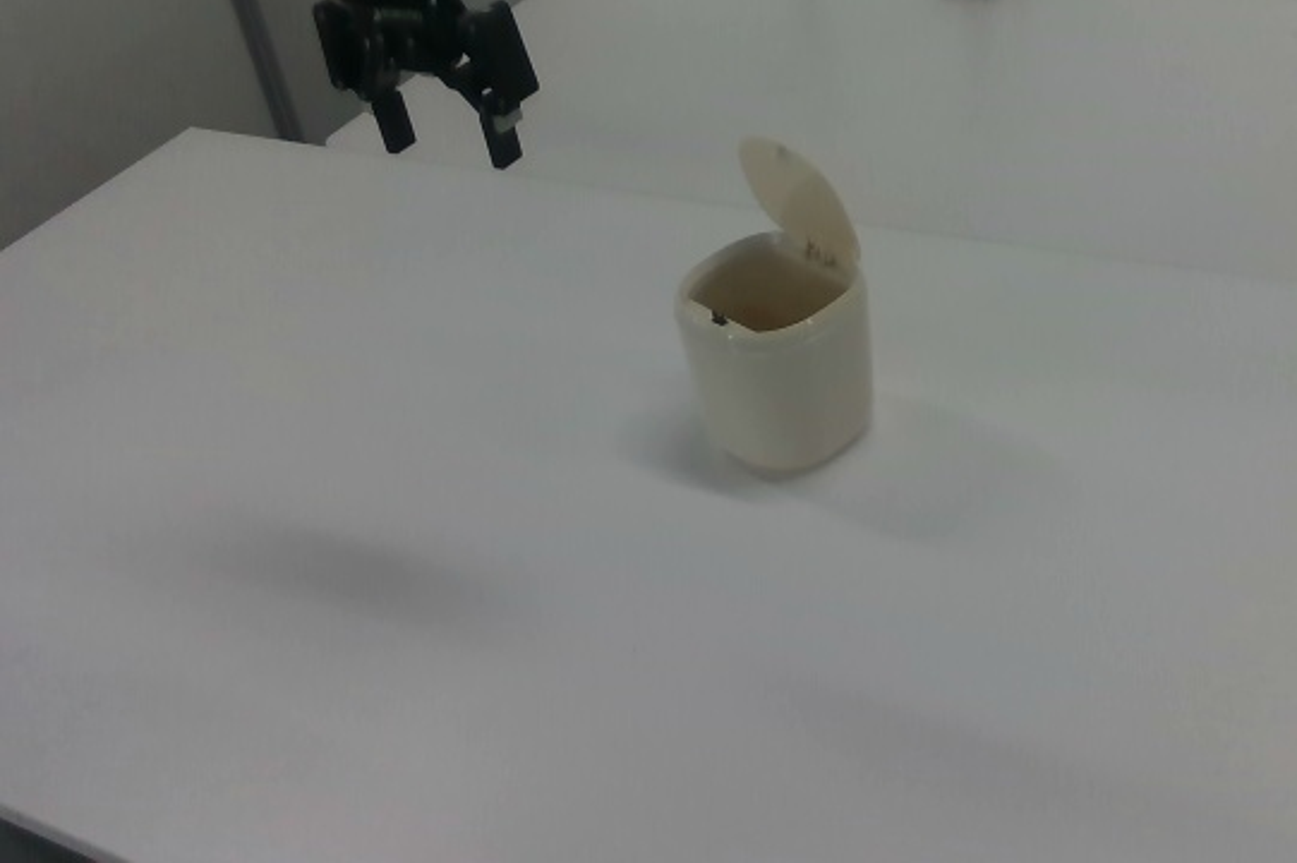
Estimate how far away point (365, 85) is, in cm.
92.7
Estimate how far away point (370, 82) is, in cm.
92.3
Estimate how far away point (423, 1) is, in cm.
85.9
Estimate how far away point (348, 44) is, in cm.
92.7
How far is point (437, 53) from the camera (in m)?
0.873
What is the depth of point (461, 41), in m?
0.885
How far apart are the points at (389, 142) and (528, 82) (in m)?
0.127
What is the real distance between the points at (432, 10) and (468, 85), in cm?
4.8
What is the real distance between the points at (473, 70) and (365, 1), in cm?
7.5
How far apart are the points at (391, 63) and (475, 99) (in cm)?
6.7
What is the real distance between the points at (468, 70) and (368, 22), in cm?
7.4
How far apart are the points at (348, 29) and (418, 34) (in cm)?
7.1
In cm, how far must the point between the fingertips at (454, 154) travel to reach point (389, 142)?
4.6
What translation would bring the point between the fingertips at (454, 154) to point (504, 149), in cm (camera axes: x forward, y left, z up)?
-3.8, -3.9, 0.0
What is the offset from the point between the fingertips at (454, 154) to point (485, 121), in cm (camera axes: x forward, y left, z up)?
-4.9, -3.0, 1.6
